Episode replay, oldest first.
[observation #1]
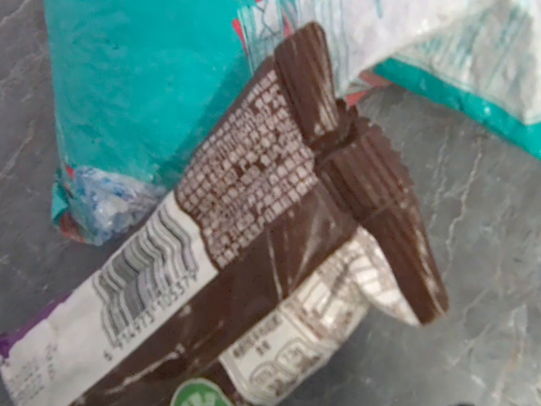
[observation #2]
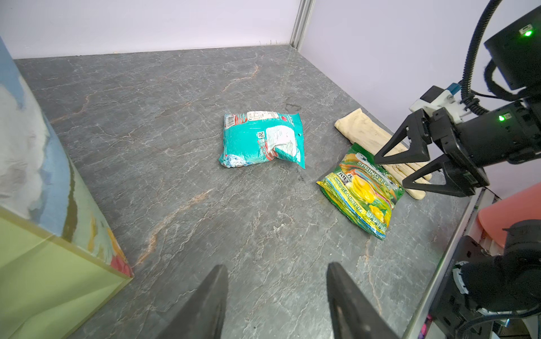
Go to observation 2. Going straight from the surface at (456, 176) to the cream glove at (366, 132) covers 266 mm.
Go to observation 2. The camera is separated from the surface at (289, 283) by 250 mm.
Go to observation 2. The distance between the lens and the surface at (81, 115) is 320 mm.
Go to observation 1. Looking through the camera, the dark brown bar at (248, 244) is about 97 mm away.
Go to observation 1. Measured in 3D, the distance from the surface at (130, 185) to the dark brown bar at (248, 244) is 42 mm.
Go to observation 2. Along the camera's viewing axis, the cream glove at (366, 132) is 492 mm out.
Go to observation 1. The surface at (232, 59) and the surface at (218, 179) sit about 31 mm from each other.
